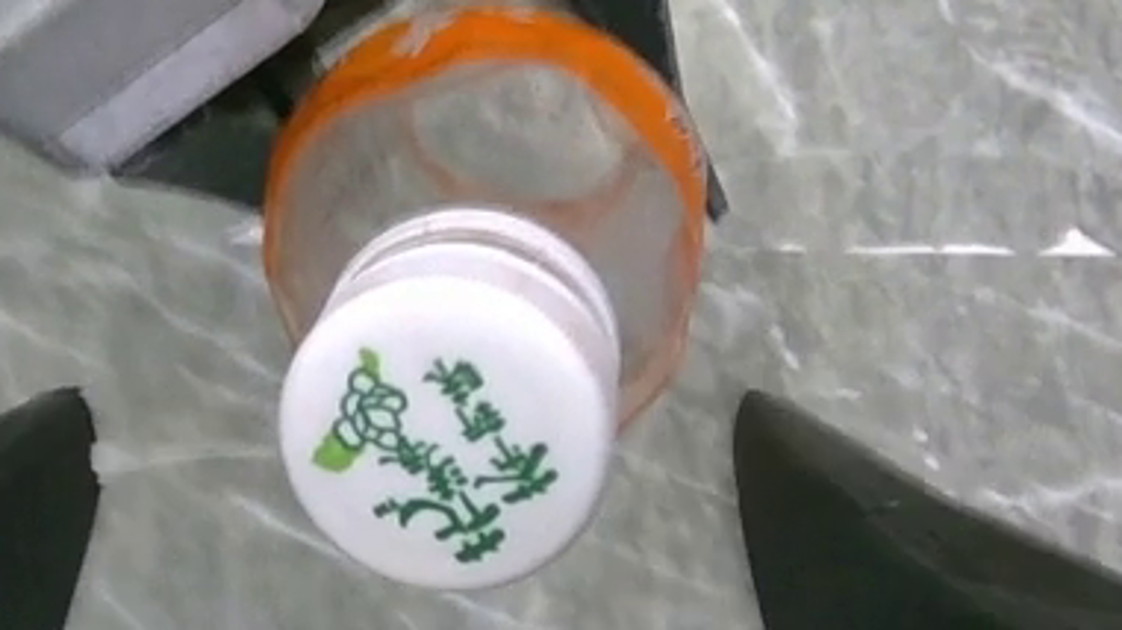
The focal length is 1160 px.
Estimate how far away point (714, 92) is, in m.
0.43
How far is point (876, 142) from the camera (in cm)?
42.6
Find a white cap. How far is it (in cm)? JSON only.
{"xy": [452, 384], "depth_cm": 9.7}
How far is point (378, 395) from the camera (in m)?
0.10
